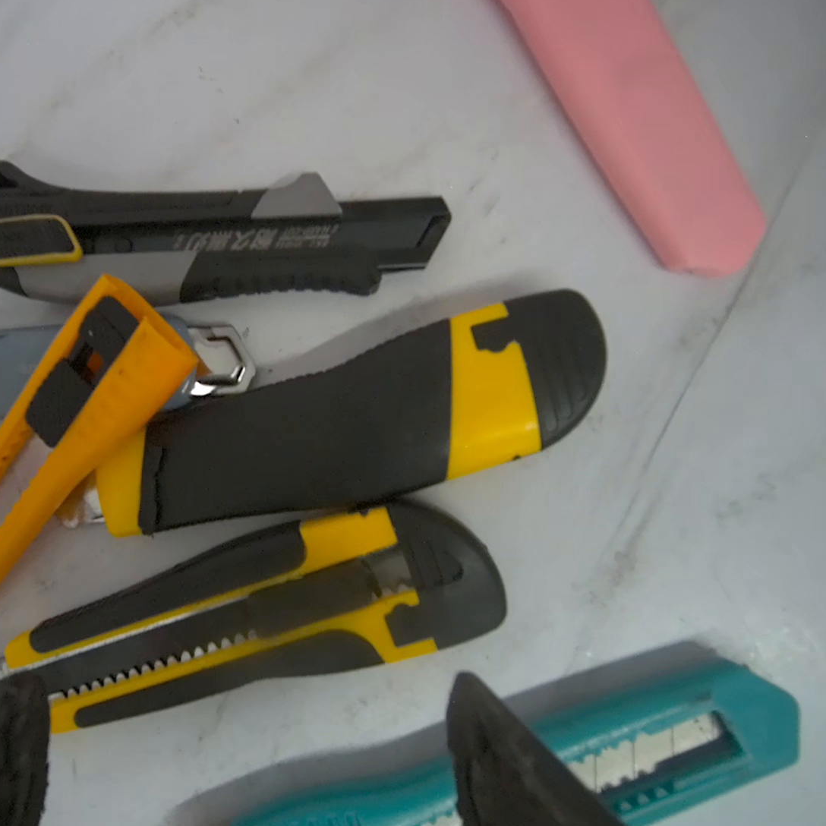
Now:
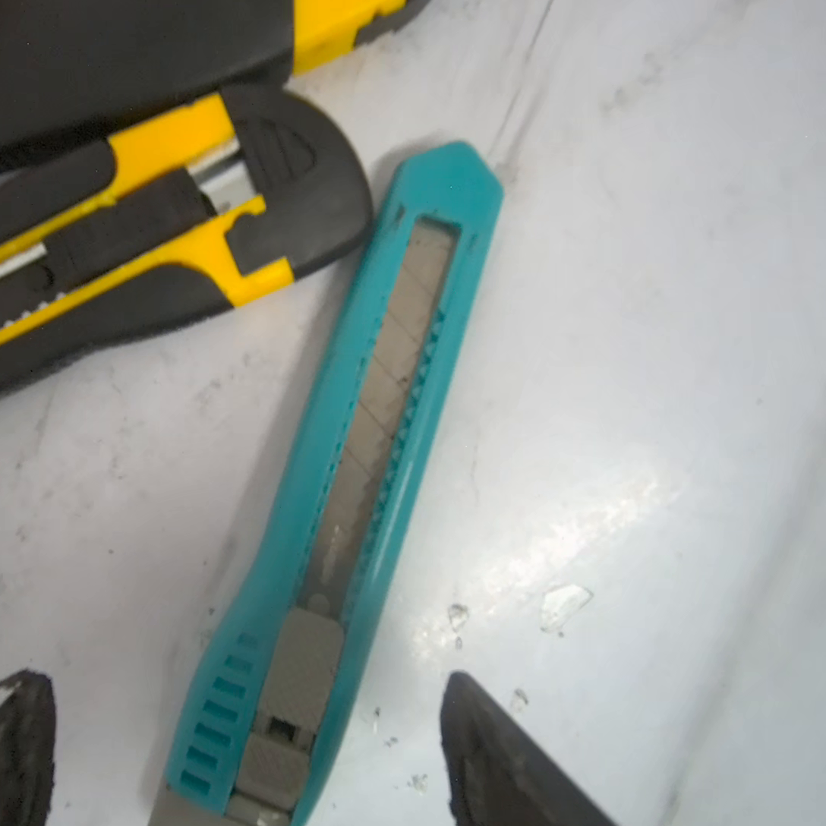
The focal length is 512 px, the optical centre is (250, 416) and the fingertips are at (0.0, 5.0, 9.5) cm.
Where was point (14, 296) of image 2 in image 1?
[221, 631]
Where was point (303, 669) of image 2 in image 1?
out of view
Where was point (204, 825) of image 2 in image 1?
out of view
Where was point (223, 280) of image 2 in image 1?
[380, 647]
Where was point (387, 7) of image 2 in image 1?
[524, 453]
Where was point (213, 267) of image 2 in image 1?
[373, 637]
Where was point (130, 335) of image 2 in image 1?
[302, 673]
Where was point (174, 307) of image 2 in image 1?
[339, 660]
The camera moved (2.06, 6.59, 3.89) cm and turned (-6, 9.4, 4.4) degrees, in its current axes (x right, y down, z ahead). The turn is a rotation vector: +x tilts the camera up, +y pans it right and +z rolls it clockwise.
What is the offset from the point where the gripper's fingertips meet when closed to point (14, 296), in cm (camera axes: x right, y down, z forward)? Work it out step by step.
In image 1: (221, 631)
Lens distortion: small, but non-square pixels can throw off triangulation
Depth: about 10.6 cm
Right of the camera: about -4.9 cm
Down from the camera: about -2.3 cm
Offset = (right, down, depth) - fingertips = (-4.9, -2.3, 10.6) - (0.0, 5.0, 9.5) = (-4.9, -7.3, 1.1) cm
Between the fingers? no
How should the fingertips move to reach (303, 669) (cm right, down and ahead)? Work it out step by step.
In image 1: out of view, so can't triangulate
Depth: about 10.6 cm
Right of the camera: about 1.1 cm
Down from the camera: about 4.9 cm
Offset = (right, down, depth) - fingertips = (1.1, 4.9, 10.6) - (0.0, 5.0, 9.5) = (1.1, -0.1, 1.1) cm
Between the fingers? maybe
